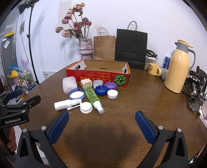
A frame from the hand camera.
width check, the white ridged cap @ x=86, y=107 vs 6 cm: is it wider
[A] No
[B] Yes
A
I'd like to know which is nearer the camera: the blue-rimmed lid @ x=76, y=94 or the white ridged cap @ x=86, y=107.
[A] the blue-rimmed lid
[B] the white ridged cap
B
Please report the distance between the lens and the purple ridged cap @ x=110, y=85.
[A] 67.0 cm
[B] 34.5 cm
B
